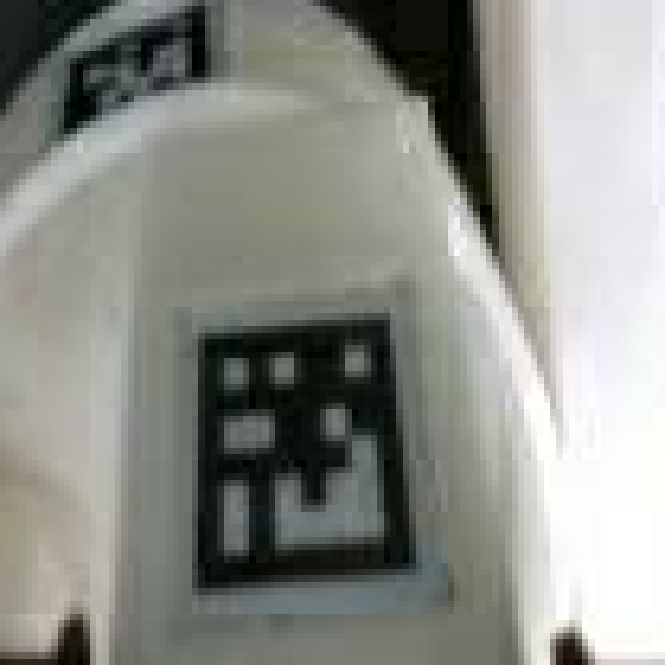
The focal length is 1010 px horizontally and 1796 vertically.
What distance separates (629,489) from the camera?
5.82 inches

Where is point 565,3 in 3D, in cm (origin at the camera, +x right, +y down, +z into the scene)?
(2.9, -2.3, 12.7)

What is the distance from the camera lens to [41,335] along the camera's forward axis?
12.0 cm

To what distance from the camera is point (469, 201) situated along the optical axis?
165mm

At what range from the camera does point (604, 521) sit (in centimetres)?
14.9

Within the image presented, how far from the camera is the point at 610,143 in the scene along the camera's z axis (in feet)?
0.437

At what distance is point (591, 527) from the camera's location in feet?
0.488

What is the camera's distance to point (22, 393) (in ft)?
0.400

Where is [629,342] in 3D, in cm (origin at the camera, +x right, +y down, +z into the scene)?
(4.0, 0.1, 14.2)

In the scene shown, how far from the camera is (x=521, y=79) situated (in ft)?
0.445

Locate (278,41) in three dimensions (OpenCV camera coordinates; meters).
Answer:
(-0.006, -0.017, 0.107)

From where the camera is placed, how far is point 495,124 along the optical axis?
0.152 m
